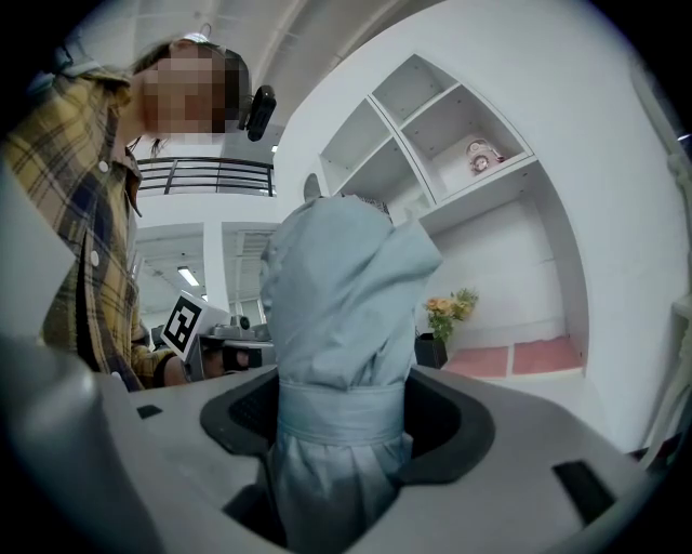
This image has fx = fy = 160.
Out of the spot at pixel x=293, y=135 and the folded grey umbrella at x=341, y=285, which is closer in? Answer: The folded grey umbrella at x=341, y=285
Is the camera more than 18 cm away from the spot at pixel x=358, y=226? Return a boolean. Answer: False
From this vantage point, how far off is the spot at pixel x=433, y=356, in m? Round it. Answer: About 0.49 m
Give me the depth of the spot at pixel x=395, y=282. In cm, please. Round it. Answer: About 8 cm
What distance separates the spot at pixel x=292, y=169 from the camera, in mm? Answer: About 1547 mm
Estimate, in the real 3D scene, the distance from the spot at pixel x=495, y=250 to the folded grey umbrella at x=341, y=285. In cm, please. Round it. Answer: About 63 cm
